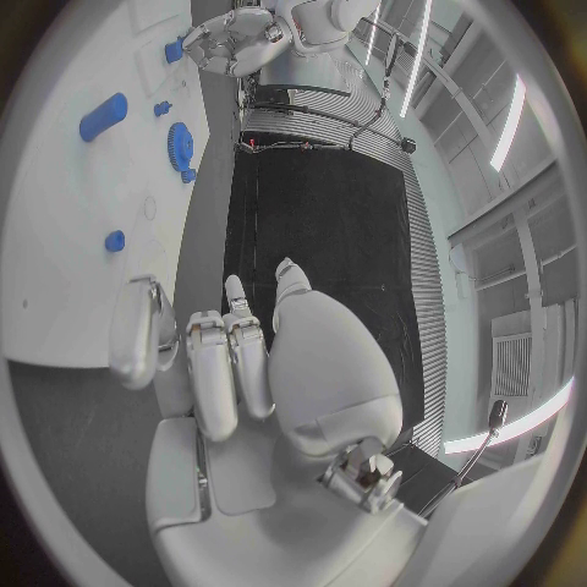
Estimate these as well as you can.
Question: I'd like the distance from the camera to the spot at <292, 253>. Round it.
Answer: 99 centimeters

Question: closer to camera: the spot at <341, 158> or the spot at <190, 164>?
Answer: The spot at <190, 164>

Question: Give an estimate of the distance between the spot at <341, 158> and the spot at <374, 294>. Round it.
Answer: 84 centimeters

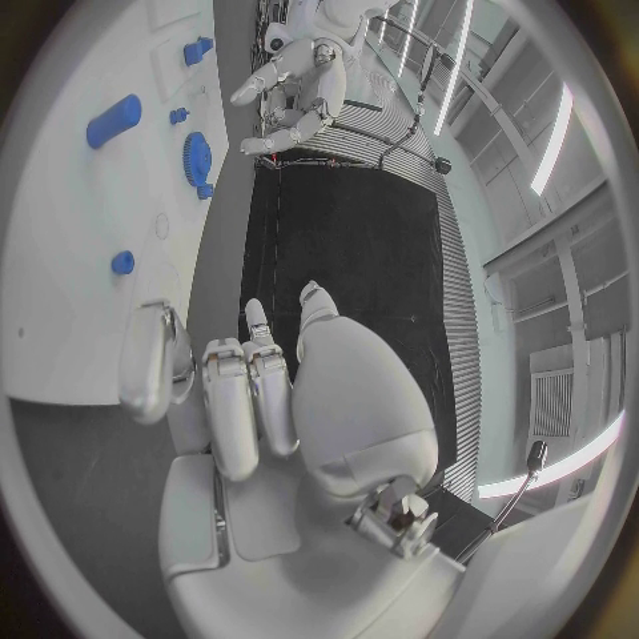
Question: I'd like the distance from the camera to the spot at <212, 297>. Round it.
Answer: 34 centimeters

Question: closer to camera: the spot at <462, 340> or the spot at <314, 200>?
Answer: The spot at <314, 200>

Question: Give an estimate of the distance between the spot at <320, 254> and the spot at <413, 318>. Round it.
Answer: 70 centimeters

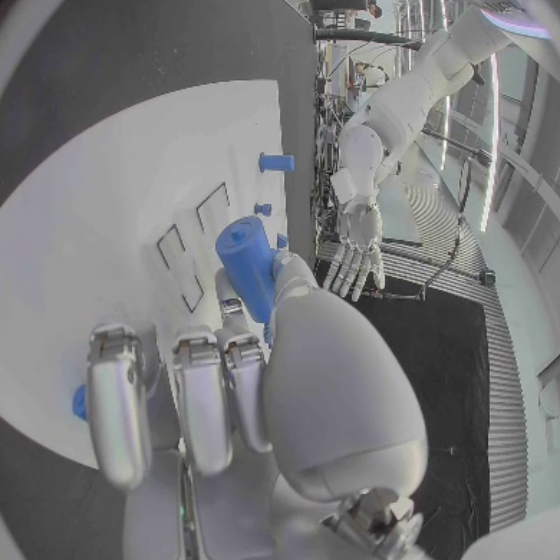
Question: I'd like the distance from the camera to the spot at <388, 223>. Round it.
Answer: 75 centimeters

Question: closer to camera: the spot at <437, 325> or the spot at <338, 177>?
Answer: The spot at <338, 177>

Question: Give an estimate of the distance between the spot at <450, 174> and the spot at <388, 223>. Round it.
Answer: 307 centimeters

